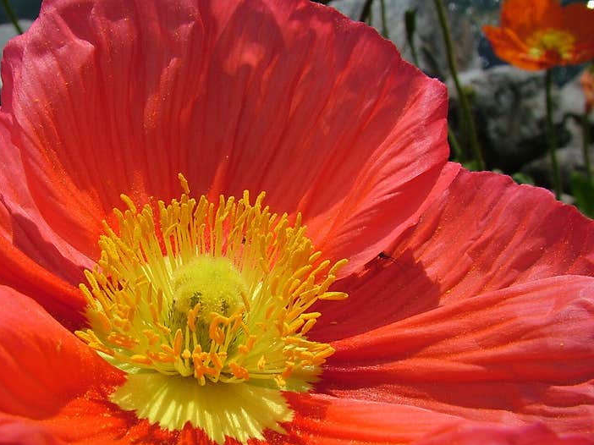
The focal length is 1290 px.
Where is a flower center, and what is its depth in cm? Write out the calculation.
Position in the image: (208, 312)
Edge pixels: (117, 211), (289, 419)
Span in the image = √((289 - 117)² + (419 - 211)²) = 270 px
True span ≈ 3.6 cm
Depth = focal length × true span / span in the image = 1290 × 3.6 / 270 = 17.2 cm
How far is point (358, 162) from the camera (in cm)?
18.0
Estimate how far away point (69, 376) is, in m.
0.157
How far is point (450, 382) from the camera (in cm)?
16.7
